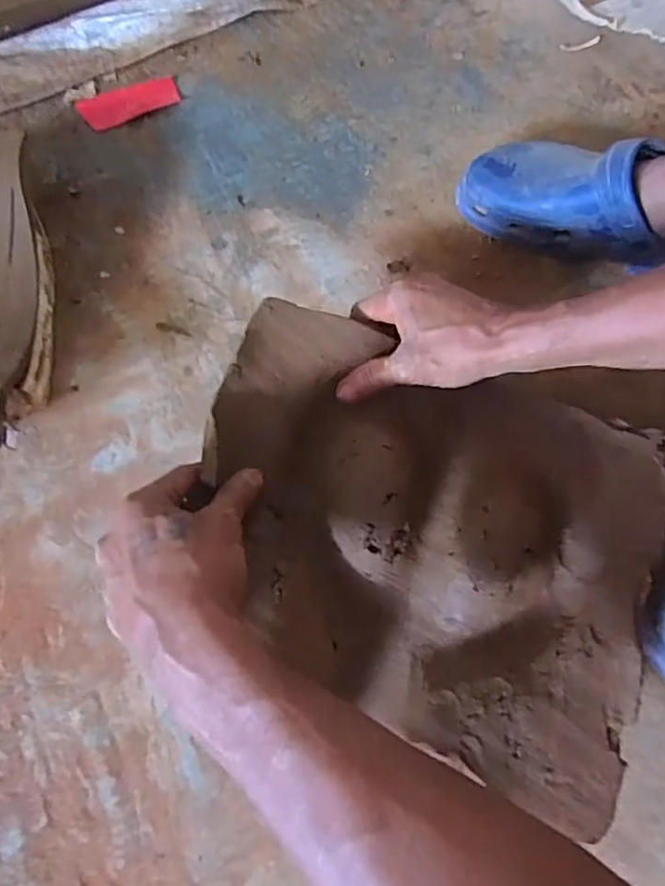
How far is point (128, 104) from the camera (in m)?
0.678
